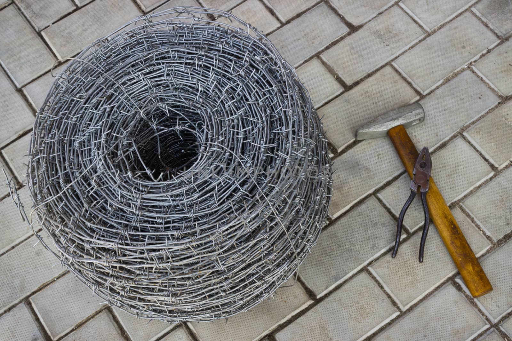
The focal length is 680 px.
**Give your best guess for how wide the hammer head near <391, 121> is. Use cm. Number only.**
2.6

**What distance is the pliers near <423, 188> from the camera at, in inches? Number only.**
43.2

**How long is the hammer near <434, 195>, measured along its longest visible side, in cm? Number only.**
33.5

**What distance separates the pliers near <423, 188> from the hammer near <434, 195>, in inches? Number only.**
1.2

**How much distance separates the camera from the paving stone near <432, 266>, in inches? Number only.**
44.0

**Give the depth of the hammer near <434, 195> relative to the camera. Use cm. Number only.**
111.5

